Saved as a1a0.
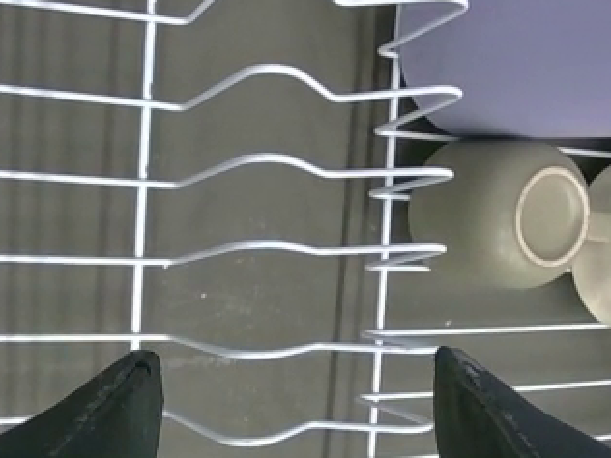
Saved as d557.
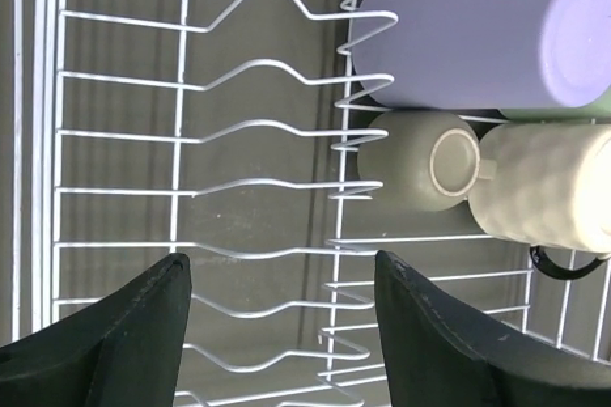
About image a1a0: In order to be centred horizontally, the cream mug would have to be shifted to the left.
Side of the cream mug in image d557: right.
